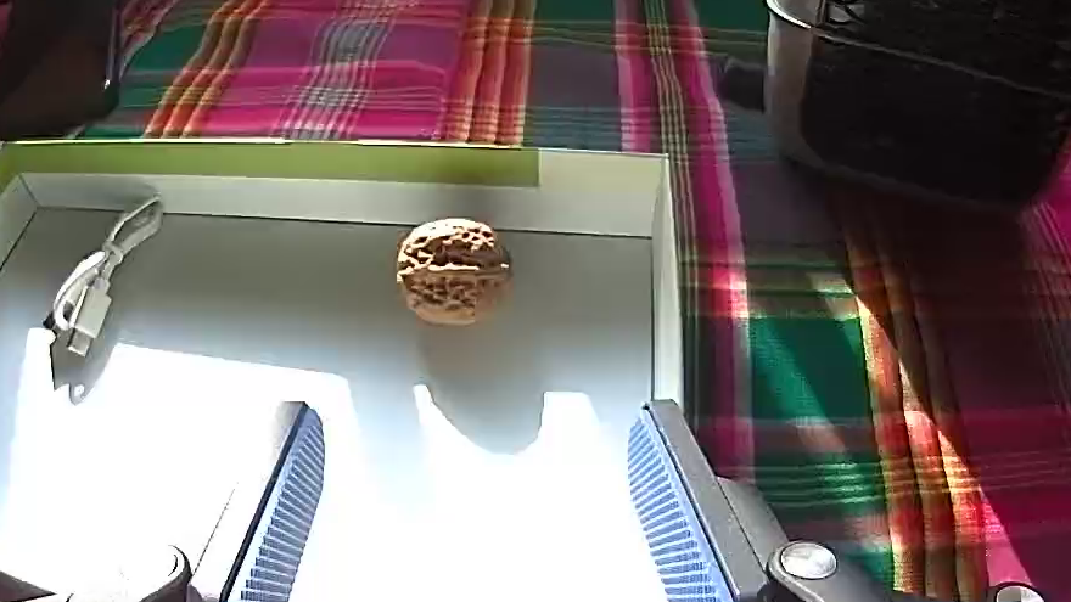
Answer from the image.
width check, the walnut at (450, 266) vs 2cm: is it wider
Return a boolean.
True
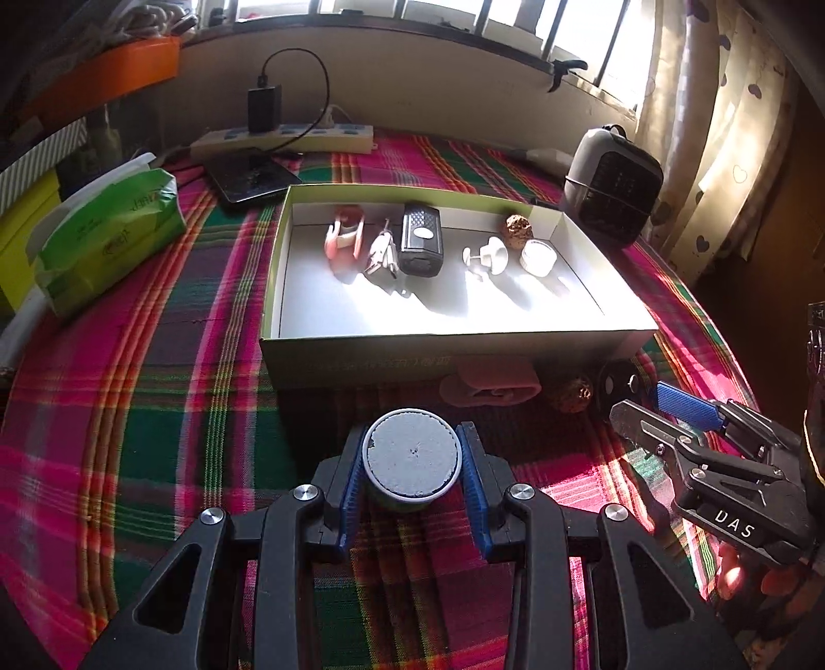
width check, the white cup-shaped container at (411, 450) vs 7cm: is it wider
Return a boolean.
False
